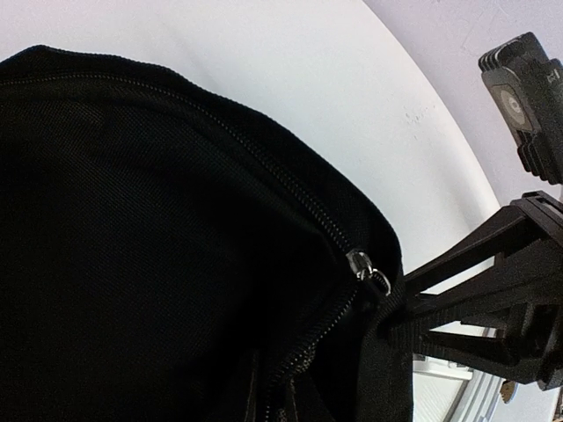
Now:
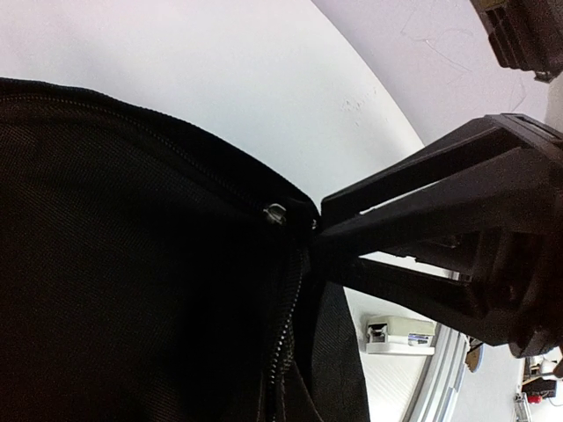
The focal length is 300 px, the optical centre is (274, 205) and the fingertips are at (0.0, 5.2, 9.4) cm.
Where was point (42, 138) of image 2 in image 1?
[110, 118]
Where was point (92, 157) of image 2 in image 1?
[160, 143]
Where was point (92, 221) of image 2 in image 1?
[154, 205]
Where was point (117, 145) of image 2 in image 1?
[186, 133]
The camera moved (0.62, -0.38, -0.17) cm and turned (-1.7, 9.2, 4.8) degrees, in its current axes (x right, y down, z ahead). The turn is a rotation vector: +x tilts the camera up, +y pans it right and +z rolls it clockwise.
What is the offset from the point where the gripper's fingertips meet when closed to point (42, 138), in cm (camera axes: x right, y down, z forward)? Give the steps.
Match in image 1: (110, 118)
Lens distortion: too large to triangulate
Estimated depth ≈ 8.8 cm
Right of the camera ≈ -8.7 cm
Down from the camera ≈ -2.5 cm
Offset = (right, down, depth) - fingertips = (-8.7, -2.5, 8.8) - (0.0, 5.2, 9.4) = (-8.7, -7.7, -0.6) cm
Between the fingers? no
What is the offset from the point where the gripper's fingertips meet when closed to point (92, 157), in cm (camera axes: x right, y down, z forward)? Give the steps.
Match in image 1: (160, 143)
Lens distortion: too large to triangulate
Estimated depth ≈ 9.8 cm
Right of the camera ≈ -6.8 cm
Down from the camera ≈ -1.8 cm
Offset = (right, down, depth) - fingertips = (-6.8, -1.8, 9.8) - (0.0, 5.2, 9.4) = (-6.8, -7.0, 0.4) cm
Between the fingers? no
